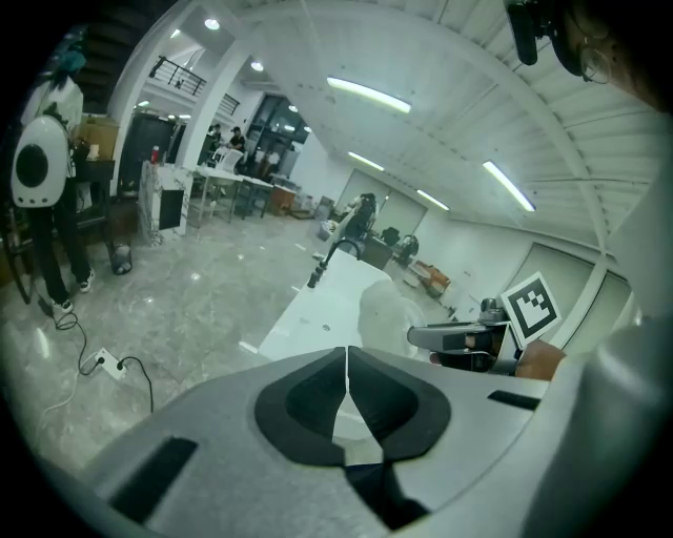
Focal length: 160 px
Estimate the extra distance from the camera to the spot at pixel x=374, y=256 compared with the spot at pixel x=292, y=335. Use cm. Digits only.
217
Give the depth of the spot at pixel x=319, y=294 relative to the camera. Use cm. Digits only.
86
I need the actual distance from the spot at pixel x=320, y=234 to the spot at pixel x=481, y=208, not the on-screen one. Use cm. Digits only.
453
